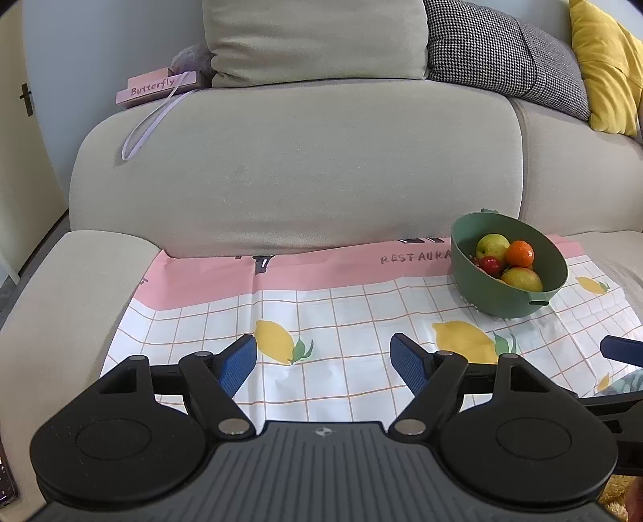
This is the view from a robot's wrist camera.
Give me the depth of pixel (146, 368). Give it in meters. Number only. 0.079
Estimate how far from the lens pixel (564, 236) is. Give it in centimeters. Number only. 58.5
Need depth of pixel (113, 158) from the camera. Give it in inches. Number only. 17.6
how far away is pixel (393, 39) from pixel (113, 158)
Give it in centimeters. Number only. 58.0
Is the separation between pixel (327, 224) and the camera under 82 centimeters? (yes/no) Yes
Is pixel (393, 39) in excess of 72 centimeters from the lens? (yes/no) No
